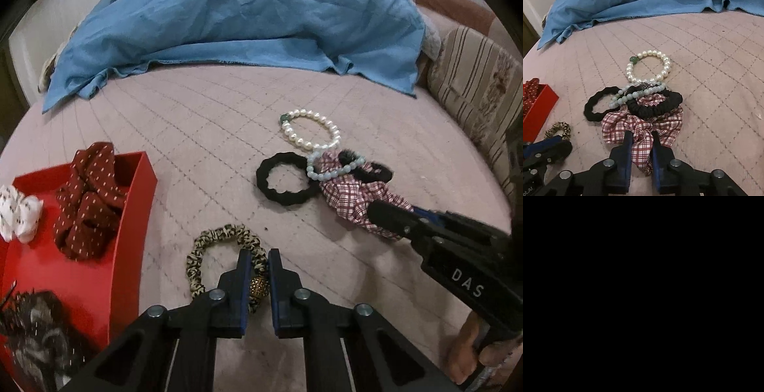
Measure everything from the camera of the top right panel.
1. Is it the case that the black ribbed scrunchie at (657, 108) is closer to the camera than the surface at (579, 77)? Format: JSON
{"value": true}
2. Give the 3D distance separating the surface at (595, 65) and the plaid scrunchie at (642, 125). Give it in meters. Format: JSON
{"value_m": 0.176}
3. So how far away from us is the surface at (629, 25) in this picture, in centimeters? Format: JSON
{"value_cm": 31.8}
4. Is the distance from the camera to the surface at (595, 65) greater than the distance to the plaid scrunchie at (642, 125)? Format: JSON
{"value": true}
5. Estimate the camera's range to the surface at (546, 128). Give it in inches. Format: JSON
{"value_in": 7.3}
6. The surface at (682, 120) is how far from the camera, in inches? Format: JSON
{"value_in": 5.4}
